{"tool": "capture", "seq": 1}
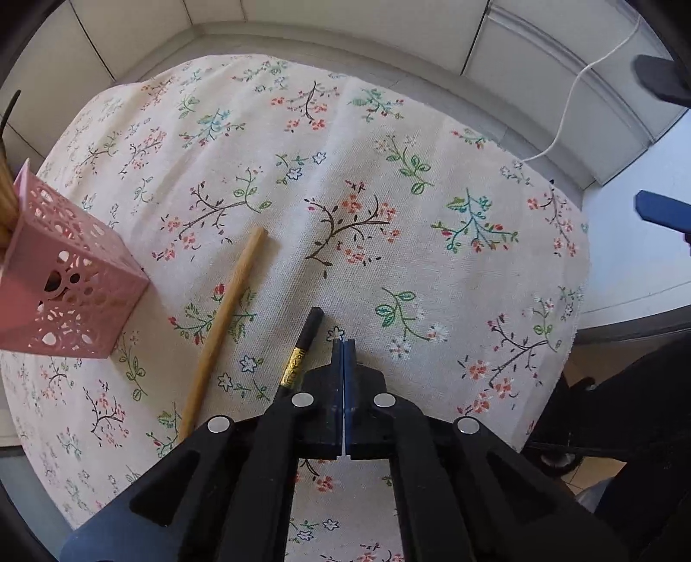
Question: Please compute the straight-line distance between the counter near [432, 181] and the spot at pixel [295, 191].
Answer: 83 mm

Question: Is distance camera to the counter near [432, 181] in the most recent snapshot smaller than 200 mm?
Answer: Yes

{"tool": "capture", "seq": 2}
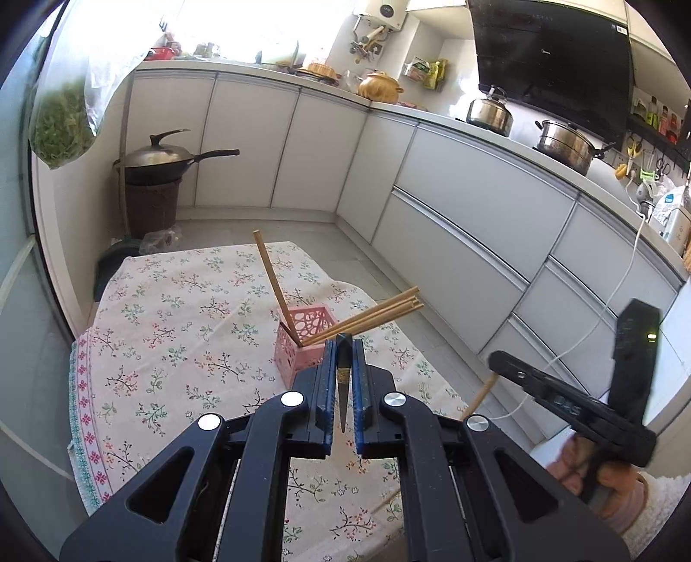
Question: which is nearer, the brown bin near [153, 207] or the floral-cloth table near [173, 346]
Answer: The floral-cloth table

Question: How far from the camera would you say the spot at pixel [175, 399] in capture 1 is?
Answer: 118 mm

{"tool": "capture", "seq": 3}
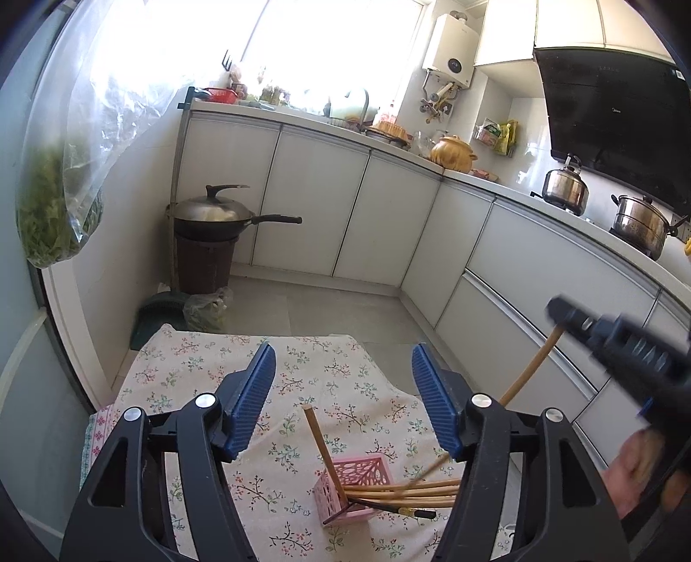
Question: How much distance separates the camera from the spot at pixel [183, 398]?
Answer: 350 mm

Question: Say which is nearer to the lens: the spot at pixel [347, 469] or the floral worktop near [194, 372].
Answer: The spot at pixel [347, 469]

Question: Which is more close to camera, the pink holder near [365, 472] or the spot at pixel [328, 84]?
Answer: The pink holder near [365, 472]

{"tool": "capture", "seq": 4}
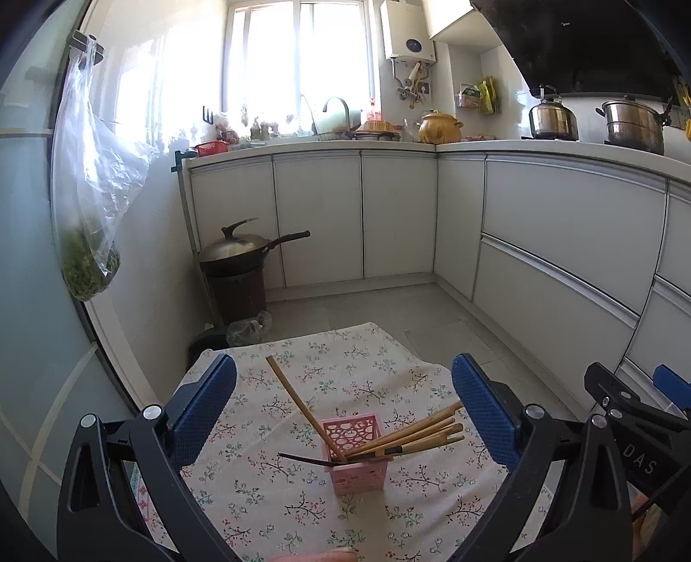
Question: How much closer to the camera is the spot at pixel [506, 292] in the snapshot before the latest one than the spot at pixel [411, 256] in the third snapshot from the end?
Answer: 276 mm

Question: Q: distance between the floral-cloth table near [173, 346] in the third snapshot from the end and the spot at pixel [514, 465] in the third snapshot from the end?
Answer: 441 mm

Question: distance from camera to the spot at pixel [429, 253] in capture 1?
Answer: 140 mm

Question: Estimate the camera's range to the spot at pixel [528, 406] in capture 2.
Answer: 665 mm

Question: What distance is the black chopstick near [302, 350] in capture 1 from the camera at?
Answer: 124 mm

